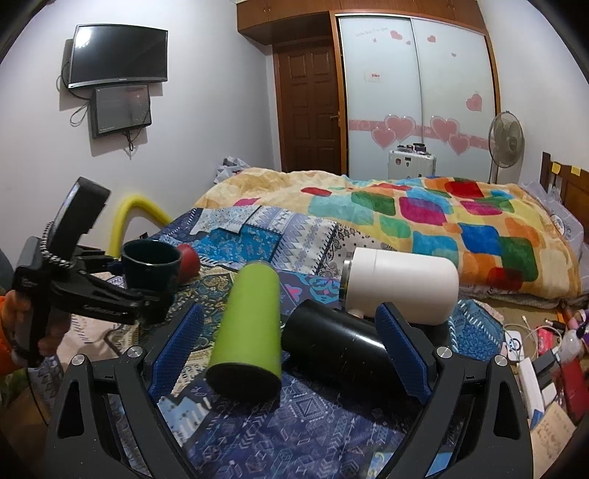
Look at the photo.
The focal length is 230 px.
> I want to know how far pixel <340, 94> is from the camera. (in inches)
It's about 65.7 in away.
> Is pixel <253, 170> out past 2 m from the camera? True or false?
False
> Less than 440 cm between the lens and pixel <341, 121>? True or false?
True
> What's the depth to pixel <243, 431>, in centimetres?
Approximately 14.3 cm.
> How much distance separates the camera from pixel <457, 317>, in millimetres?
Roughly 259 mm from the viewpoint.
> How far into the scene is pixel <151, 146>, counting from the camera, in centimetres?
Depth: 118.7 cm.
